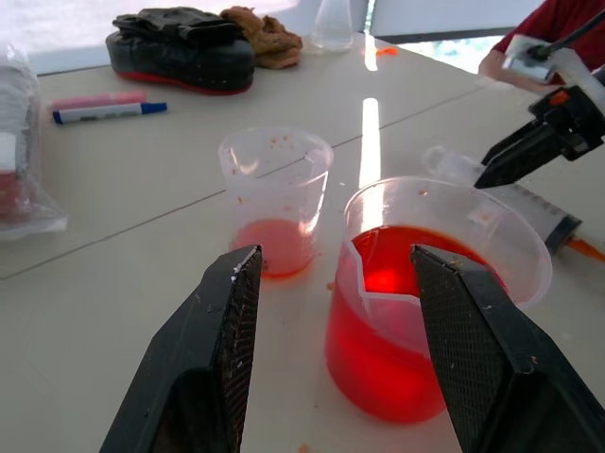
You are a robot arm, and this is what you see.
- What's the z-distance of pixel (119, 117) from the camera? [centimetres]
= 47.0
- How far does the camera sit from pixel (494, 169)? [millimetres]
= 333
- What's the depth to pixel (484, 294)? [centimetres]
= 7.2
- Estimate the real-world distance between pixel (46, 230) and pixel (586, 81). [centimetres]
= 44.6
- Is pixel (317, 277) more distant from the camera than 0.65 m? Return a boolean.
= false
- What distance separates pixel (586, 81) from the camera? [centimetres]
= 27.9
